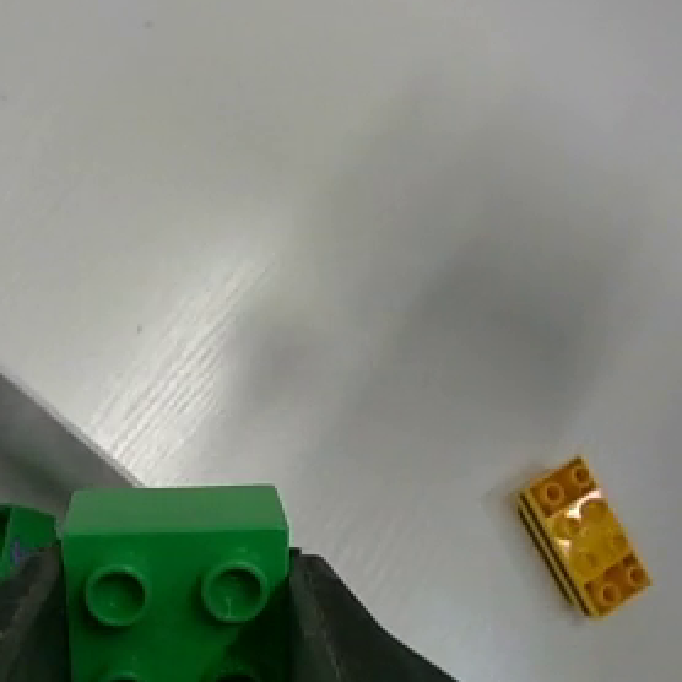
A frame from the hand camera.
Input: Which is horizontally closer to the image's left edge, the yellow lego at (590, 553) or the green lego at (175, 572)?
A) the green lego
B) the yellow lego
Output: A
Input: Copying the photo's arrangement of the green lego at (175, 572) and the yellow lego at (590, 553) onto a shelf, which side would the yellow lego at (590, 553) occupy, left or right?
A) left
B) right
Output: B
